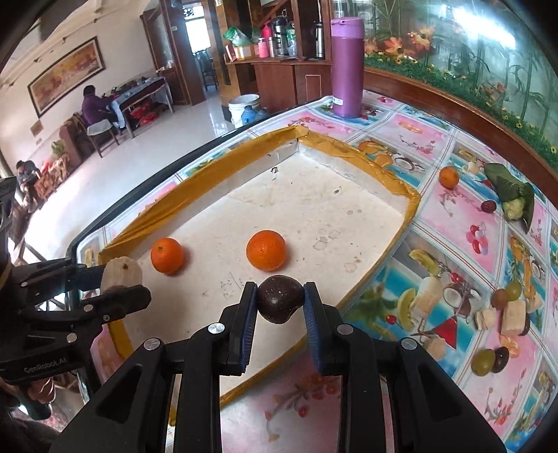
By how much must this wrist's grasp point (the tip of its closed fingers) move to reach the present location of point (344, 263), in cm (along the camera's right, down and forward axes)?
(5.9, -0.9, 5.6)

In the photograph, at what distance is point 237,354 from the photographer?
0.068 metres

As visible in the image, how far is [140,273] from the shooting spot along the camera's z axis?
13.3cm

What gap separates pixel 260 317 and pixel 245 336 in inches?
3.51

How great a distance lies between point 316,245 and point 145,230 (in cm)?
18.1

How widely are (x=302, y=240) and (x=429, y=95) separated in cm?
117.2

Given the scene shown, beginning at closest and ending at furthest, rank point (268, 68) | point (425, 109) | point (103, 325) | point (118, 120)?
point (103, 325)
point (425, 109)
point (268, 68)
point (118, 120)

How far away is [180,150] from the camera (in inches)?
78.99

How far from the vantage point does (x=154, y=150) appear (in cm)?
213.2

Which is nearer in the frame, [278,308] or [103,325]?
[278,308]

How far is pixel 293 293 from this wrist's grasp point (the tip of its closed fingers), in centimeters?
2.2

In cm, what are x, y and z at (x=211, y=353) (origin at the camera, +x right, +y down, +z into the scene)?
(-2.3, 4.3, 6.5)

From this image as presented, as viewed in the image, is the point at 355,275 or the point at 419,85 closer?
the point at 355,275

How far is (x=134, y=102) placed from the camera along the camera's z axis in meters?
2.282

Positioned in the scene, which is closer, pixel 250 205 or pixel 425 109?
pixel 250 205

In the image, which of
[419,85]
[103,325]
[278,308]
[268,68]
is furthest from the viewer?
[268,68]

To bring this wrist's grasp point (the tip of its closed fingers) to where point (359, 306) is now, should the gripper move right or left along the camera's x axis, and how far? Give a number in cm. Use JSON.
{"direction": "right", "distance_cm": 6.7}

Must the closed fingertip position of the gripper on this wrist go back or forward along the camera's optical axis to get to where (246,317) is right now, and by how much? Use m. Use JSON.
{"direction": "back", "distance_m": 0.042}

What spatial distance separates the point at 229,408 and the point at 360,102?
0.503 meters

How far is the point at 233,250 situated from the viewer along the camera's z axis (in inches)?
8.14

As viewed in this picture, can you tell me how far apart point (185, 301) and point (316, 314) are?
137mm

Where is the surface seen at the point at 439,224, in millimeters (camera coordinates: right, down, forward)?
(188, -9, 197)

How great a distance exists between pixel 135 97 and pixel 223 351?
3.721 m

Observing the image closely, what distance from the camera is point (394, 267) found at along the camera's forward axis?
0.177 m

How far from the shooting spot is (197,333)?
74mm

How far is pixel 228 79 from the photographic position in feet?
5.632

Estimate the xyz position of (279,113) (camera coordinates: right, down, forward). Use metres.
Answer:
(0.004, -0.241, 0.384)
